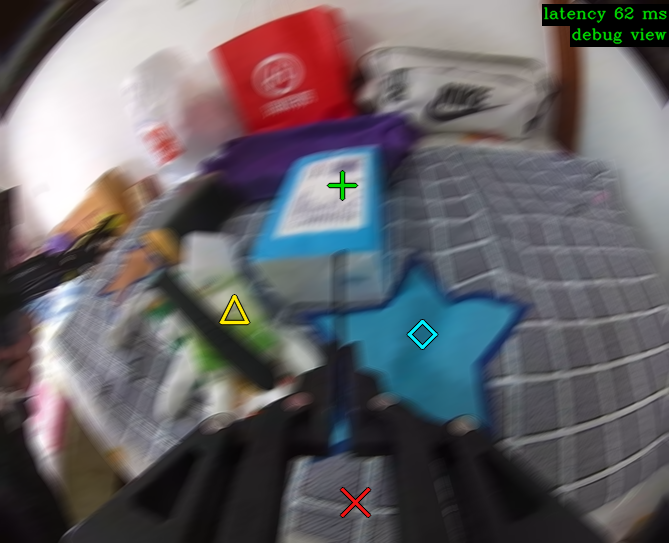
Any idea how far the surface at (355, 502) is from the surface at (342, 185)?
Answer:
~224 millimetres
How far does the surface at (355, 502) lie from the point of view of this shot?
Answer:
Somewhere near 106 millimetres.
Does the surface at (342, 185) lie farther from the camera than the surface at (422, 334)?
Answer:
Yes.
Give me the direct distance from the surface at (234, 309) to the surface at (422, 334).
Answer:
They're about 133 millimetres apart.
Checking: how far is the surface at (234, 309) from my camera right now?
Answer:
About 176 millimetres from the camera.
